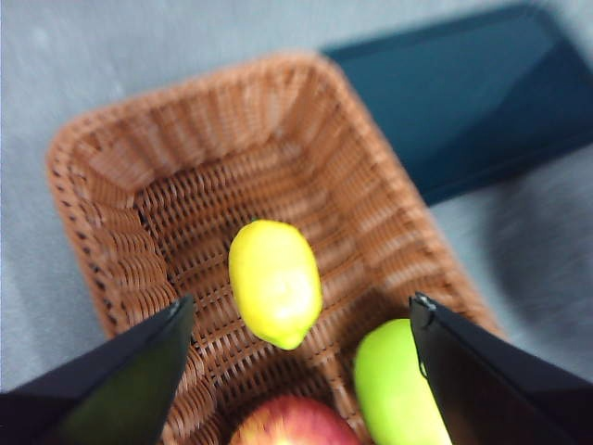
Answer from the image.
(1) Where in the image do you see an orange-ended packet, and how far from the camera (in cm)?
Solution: Can't see any orange-ended packet
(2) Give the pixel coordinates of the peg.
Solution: Not in the image
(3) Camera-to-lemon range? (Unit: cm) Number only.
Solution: 23.9
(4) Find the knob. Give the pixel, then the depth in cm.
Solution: Not in view
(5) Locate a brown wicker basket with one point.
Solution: 214,139
